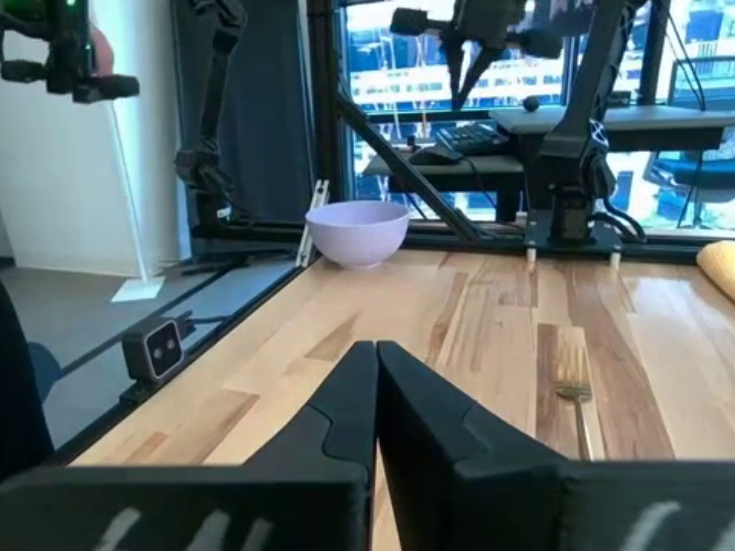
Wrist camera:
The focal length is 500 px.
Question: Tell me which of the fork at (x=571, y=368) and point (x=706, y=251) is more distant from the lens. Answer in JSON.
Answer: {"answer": "point (x=706, y=251)"}

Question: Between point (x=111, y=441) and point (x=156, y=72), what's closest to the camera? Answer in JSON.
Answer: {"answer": "point (x=111, y=441)"}

